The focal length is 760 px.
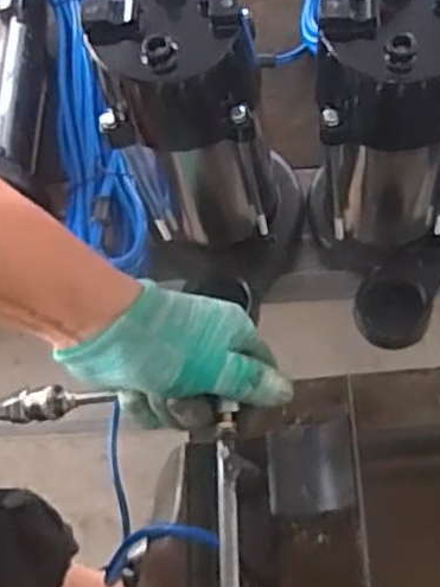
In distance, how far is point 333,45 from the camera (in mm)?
392

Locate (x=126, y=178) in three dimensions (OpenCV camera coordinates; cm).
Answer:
(-7.0, -9.0, 59.5)

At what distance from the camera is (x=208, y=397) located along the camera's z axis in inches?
18.58

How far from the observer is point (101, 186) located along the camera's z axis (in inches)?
23.19

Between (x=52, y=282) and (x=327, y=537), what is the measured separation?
0.247 meters

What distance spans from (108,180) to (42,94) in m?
0.153

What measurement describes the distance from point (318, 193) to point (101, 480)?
35.90 inches

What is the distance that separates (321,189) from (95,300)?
218mm

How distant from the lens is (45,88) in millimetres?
695

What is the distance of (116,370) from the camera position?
1.495ft

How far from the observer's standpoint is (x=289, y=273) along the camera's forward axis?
1.946ft

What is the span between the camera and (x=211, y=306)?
474mm

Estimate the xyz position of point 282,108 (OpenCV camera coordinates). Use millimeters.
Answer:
(56, -163, 655)

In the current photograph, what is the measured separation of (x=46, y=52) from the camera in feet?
2.289

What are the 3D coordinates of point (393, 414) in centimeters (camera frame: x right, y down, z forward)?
(12.7, 8.8, 54.7)

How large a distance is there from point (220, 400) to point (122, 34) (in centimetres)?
22.1

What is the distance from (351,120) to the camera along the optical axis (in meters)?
0.419
